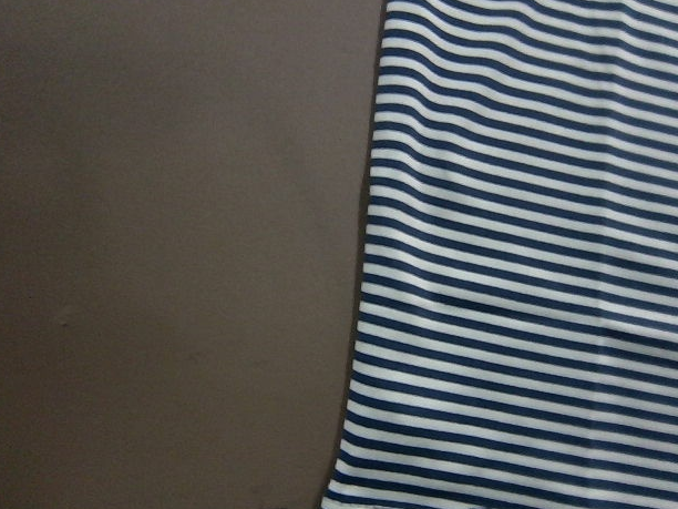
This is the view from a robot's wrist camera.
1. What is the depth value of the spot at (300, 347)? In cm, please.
Close to 17 cm.
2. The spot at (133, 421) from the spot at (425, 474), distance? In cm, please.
Close to 10 cm.
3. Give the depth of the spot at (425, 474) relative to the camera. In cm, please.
Somewhere near 17 cm.
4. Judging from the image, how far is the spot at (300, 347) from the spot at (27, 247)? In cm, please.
Somewhere around 9 cm.
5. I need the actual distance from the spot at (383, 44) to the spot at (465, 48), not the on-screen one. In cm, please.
~3 cm
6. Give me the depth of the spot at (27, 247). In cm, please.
Maybe 17 cm.
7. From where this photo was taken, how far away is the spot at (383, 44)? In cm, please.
I'd say 18 cm.
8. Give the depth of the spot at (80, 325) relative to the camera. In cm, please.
Depth: 17 cm.
